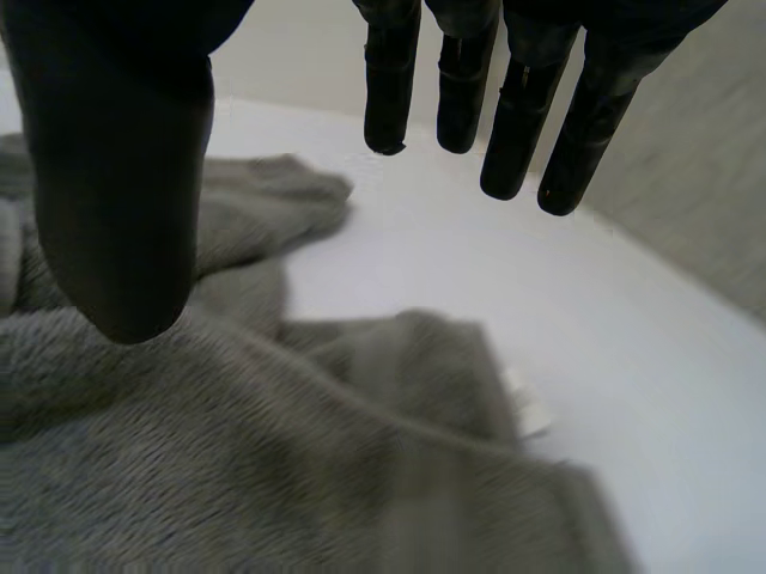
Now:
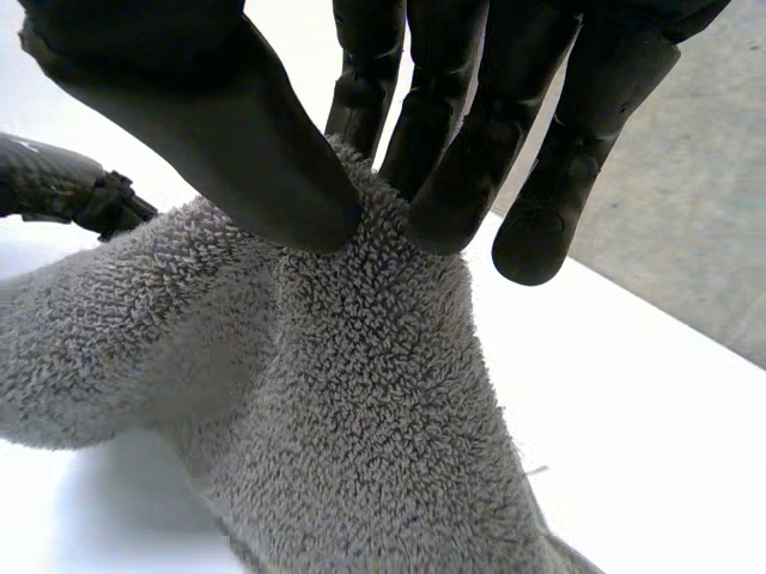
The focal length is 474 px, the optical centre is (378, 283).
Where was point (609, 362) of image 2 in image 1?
[627, 326]
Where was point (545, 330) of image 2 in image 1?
[557, 284]
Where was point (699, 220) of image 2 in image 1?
[749, 178]
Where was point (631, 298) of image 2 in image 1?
[655, 262]
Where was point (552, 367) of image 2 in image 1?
[562, 324]
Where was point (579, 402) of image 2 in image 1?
[590, 365]
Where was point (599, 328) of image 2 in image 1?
[618, 288]
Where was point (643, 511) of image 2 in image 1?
[657, 495]
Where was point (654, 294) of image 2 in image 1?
[681, 260]
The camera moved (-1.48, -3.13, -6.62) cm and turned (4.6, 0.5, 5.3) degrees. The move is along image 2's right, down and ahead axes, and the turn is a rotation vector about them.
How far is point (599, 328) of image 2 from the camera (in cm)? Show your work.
Match in image 1: (618, 288)
Lens distortion: small
Corrected for the turn = (618, 288) rotated by (-4.6, -0.5, -5.3) degrees = (615, 304)
Shift in y = 304 − 328 = -24 px
Pixels from centre = 304 − 283 = 21 px
Depth = (focal length × move down − pixels from centre × move ahead) ÷ shift = (474 × (-3.13) − 21 × (-6.62)) ÷ (-24) = (-1483.62 − (-139.02)) ÷ (-24) = -1344.6 ÷ (-24) = 56.0 cm
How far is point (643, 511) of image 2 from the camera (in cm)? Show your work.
Match in image 1: (657, 495)
Lens distortion: small
Corrected for the turn = (657, 495) rotated by (-4.6, -0.5, -5.3) degrees = (683, 513)
Shift in x = 683 − 643 = 40 px
Pixels from centre = 683 − 378 = 305 px
Depth = (focal length × move right − pixels from centre × move ahead) ÷ shift = (474 × (-1.48) − 305 × (-6.62)) ÷ 40 = (-701.52 − (-2019.1)) ÷ 40 = 1317.58 ÷ 40 = 32.9 cm
